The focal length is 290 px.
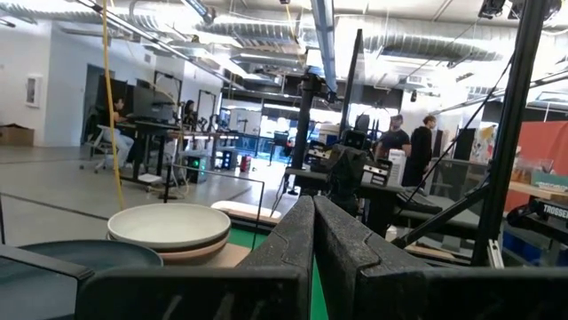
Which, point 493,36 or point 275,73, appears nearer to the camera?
point 493,36

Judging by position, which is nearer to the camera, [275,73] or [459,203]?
[459,203]

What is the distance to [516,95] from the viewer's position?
2.123 ft

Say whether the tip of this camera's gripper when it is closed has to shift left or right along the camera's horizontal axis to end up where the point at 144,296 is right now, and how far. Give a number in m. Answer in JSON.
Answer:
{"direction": "left", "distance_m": 0.027}

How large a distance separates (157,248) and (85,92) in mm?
6505

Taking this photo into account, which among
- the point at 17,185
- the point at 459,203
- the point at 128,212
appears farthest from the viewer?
the point at 17,185

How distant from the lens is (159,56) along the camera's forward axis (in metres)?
5.287

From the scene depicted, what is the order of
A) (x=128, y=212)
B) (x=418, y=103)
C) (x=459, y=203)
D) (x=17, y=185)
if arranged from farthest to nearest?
(x=418, y=103)
(x=17, y=185)
(x=459, y=203)
(x=128, y=212)

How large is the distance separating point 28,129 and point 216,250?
21.356 ft

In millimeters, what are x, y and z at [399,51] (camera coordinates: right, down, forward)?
(1475, -1450, 3715)

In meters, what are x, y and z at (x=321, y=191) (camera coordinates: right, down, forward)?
(0.138, 0.112, 1.128)

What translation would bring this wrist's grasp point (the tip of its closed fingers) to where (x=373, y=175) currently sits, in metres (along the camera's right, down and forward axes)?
(0.177, 0.008, 0.508)

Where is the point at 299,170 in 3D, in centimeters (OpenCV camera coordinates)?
(5.4, 3.0, 117.1)

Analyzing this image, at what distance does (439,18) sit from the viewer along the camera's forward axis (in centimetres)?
339.8

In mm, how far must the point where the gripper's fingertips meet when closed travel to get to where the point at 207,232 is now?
433

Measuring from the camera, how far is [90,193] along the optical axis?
3427 millimetres

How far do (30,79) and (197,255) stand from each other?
6.584 metres

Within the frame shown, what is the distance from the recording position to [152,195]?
12.088 feet

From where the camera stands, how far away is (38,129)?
16.741 ft

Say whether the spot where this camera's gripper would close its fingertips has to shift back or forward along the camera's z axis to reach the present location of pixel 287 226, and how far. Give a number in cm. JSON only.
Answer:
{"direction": "back", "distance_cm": 3.1}

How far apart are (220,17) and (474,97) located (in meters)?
4.087

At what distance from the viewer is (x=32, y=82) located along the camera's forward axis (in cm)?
504.5

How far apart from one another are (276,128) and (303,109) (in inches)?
149.19

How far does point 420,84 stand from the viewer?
471.5cm

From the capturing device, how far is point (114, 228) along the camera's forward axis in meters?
0.436

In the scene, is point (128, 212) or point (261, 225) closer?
point (128, 212)

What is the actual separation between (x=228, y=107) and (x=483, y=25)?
388.0 cm
